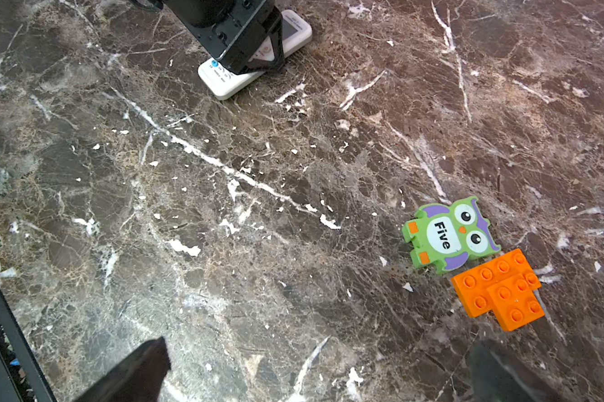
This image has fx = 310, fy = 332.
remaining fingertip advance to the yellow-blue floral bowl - Not in frame.
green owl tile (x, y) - column 448, row 238
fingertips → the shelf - Not found.
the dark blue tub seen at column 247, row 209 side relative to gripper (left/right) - Not in this picture.
